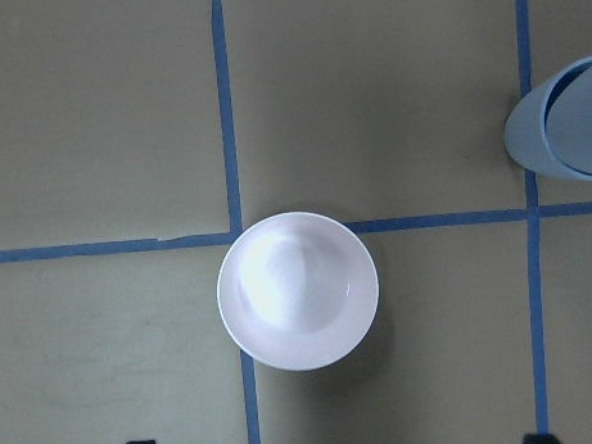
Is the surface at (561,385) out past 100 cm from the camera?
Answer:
No.
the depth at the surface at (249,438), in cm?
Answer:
50.3 cm.
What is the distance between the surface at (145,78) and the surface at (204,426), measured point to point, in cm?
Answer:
29.2 cm.
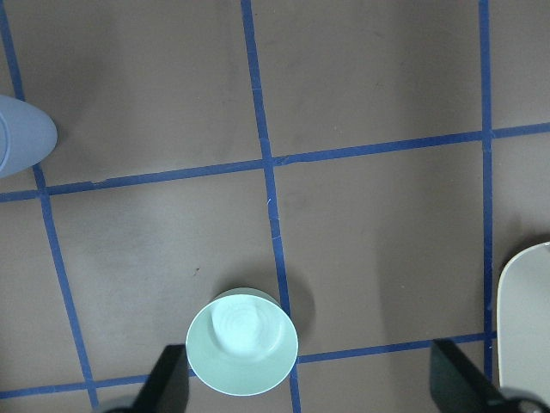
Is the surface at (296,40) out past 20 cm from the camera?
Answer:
Yes.
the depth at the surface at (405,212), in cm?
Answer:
44.4 cm.
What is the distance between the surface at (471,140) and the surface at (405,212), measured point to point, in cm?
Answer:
10.4 cm.
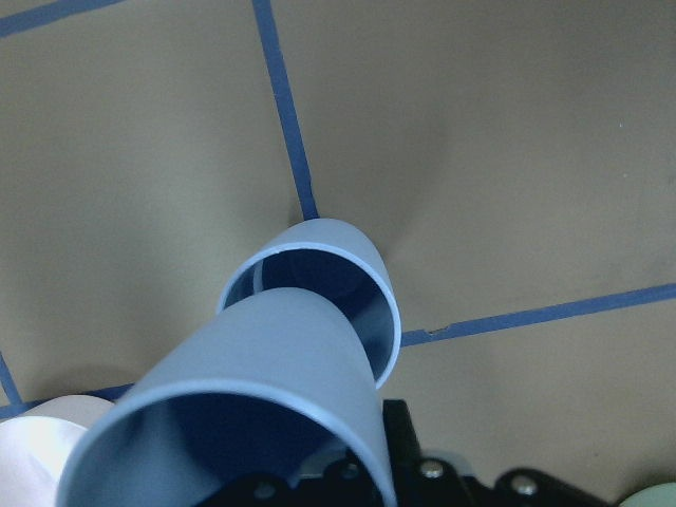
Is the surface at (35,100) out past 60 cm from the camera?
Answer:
No.
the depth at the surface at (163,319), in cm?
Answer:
32.1 cm.
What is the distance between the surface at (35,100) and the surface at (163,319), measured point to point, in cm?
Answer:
15.3 cm.
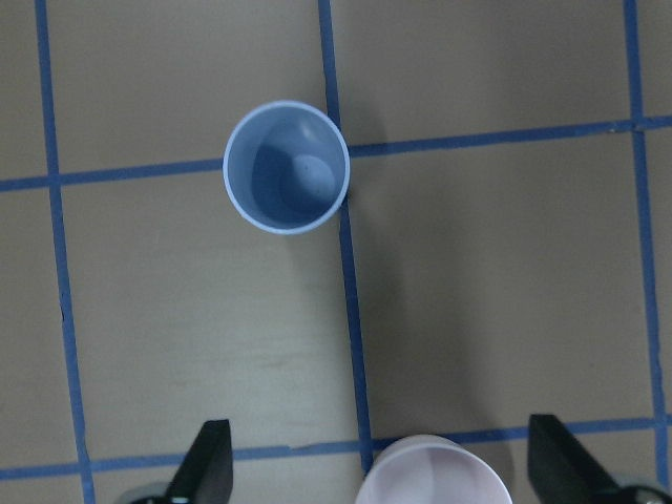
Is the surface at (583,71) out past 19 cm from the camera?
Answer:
Yes.
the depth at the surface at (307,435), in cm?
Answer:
39.0 cm.
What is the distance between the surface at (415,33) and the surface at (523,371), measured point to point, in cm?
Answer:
27.8 cm.
